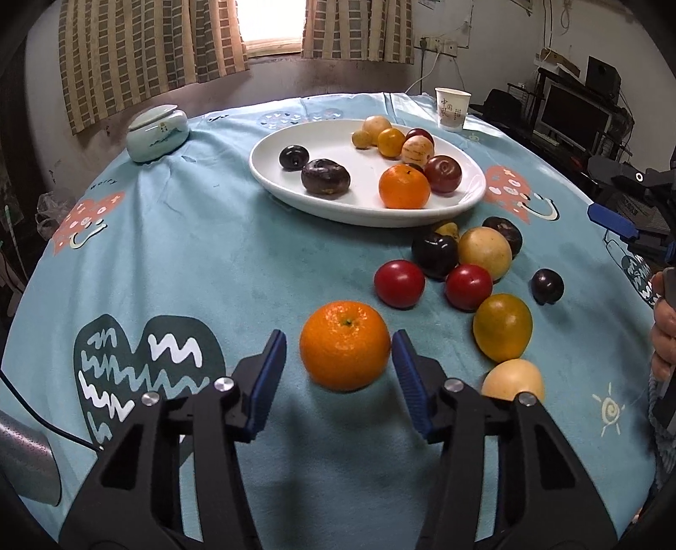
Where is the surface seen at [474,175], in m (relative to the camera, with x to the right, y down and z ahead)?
(0.152, -0.102, 0.247)

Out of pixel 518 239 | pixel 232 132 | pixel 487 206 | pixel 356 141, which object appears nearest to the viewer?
pixel 518 239

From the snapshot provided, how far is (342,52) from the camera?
0.72 metres

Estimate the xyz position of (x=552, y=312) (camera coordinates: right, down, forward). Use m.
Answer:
(0.175, 0.036, 0.156)

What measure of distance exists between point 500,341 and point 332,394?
0.10 metres

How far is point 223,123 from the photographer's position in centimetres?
42.8

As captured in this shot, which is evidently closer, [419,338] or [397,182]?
[419,338]

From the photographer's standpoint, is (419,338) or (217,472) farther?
(419,338)

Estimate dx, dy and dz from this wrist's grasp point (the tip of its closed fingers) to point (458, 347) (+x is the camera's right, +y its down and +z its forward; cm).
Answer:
(7.5, 1.4, 1.3)

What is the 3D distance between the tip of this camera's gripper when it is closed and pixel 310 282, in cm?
5.6

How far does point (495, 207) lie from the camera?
0.25 metres

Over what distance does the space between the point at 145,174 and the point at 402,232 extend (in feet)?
1.29

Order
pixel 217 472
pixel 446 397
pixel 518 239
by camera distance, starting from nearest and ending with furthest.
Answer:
pixel 217 472, pixel 446 397, pixel 518 239

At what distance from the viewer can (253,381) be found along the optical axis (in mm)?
79

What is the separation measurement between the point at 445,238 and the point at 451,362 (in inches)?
3.28

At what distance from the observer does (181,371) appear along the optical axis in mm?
126

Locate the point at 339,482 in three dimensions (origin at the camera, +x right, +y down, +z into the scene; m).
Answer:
(0.001, 0.102, 0.093)

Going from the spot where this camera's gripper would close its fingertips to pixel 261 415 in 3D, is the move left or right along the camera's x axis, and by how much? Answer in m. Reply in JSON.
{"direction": "left", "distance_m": 0.025}

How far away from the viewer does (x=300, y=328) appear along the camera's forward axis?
153 millimetres

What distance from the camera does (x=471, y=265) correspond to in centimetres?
15.7

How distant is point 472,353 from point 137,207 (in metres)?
0.37

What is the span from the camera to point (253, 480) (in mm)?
90

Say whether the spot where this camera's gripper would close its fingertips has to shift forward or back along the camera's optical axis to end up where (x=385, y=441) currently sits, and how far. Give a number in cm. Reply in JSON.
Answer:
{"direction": "back", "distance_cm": 2.3}

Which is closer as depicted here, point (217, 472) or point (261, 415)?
point (217, 472)

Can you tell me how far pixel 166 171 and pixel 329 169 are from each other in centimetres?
27.1

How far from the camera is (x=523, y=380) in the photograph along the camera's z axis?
0.10 metres

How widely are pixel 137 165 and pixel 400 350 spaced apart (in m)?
0.53
